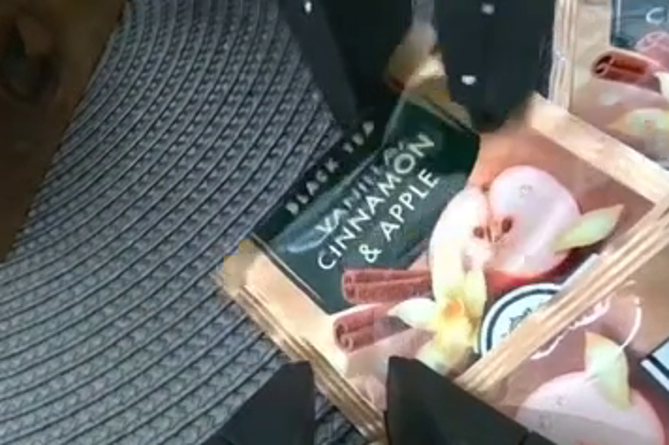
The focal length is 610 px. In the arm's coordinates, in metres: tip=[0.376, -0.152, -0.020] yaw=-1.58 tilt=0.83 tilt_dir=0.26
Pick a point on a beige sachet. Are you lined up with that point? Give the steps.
Beige sachet: pixel (472, 246)
Where the gripper would land if lowered straight down: (345, 375)
Offset right in the picture ≈ 0.024 m
Offset up in the picture ≈ 0.013 m
Picture right, in the arm's axes = (cos(yaw), sin(yaw)) = (cos(-1.58), sin(-1.58)) = (-0.009, -1.000)
Picture up, in the arm's axes = (-sin(yaw), cos(yaw)) = (1.000, -0.009)
Move = offset right * picture right + offset up * picture up = 0.024 * (-0.009, -1.000) + 0.013 * (1.000, -0.009) = (0.013, -0.024) m
Goal = tip + move = (0.376, -0.152) + (0.013, -0.024) = (0.389, -0.176) m
Length of the move = sqrt(0.013^2 + (-0.024)^2) = 0.027 m
Lined up (within 0.02 m)? 0.027 >= 0.02, so no
